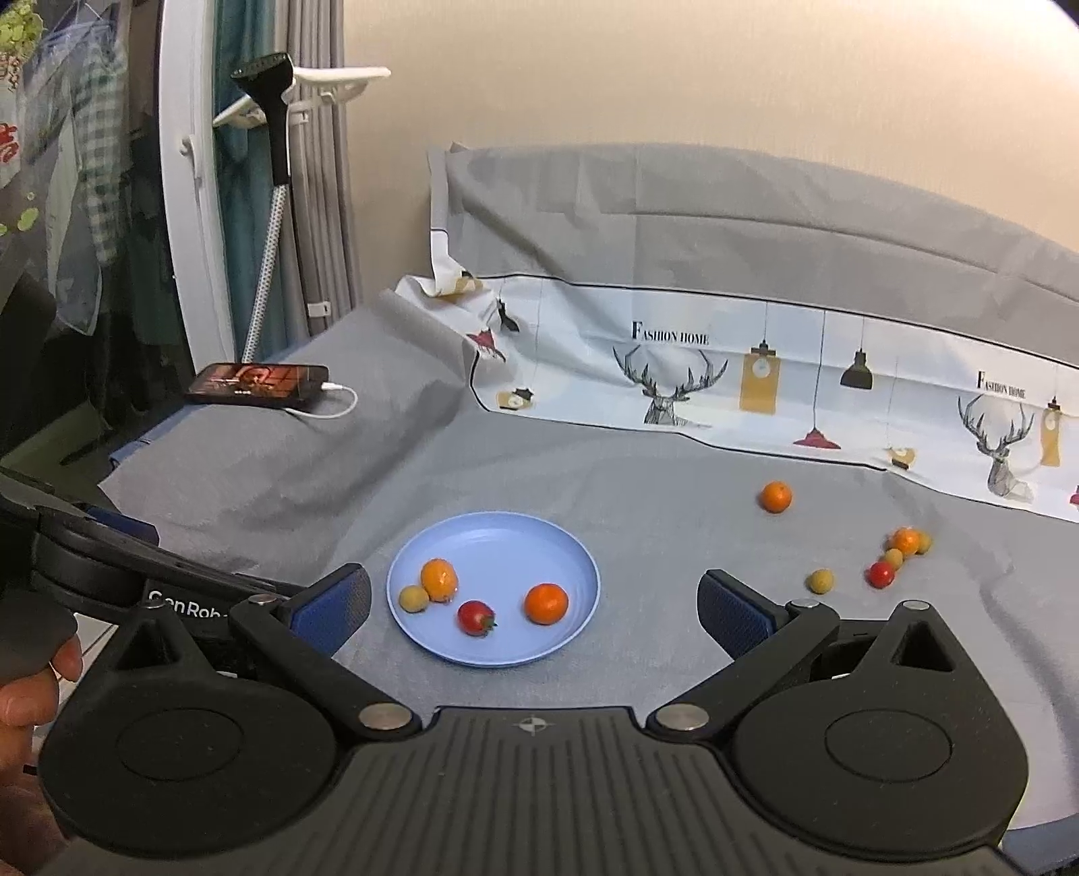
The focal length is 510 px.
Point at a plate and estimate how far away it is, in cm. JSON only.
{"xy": [500, 554], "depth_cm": 49.8}
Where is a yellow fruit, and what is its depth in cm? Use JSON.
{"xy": [413, 597], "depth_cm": 42.4}
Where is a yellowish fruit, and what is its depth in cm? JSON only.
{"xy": [822, 579], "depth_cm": 44.1}
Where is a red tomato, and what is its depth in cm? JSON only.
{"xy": [473, 616], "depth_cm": 40.7}
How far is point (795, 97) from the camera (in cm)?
65.4
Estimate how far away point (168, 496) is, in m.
0.336
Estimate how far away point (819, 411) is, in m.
0.711
